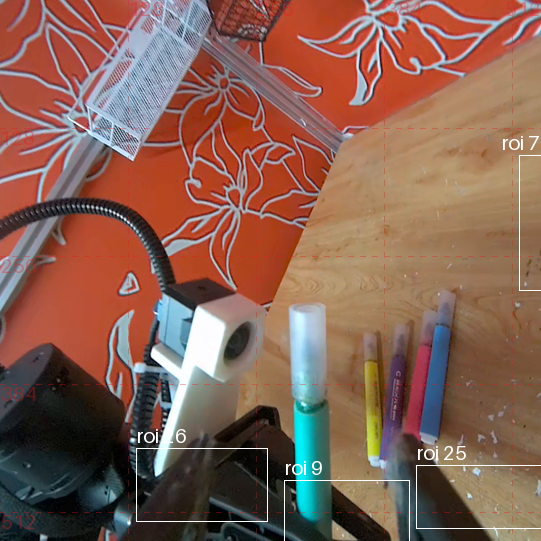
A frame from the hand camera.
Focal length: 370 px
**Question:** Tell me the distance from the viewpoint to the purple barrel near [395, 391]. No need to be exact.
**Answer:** 0.37 metres, roughly.

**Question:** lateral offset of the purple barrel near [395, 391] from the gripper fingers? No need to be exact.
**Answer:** 0.10 metres to the right, roughly.

